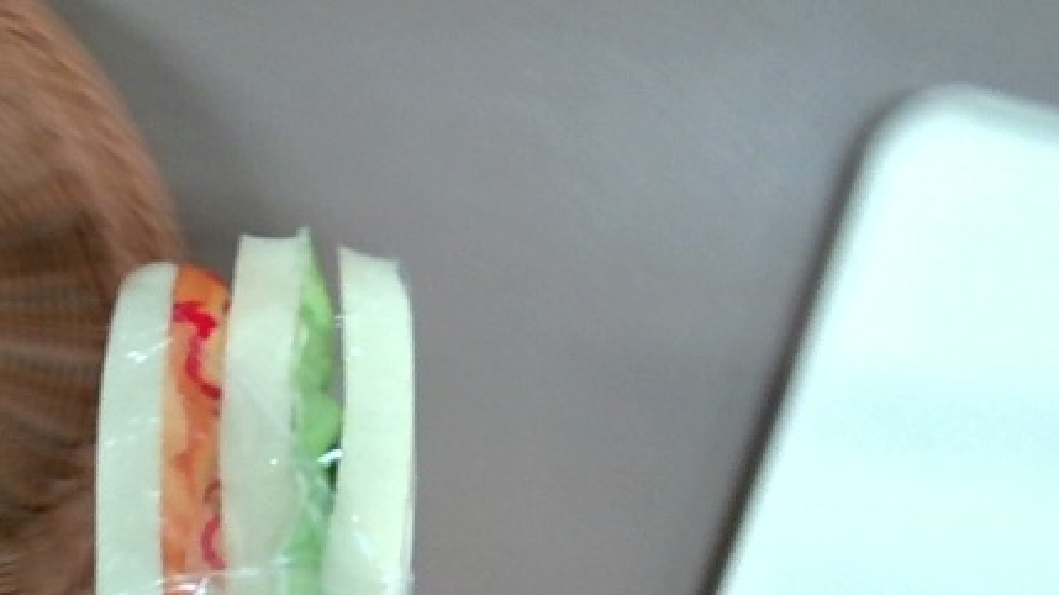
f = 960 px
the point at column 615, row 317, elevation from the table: 0 cm.
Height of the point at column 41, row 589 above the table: 5 cm.
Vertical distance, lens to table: 38 cm.
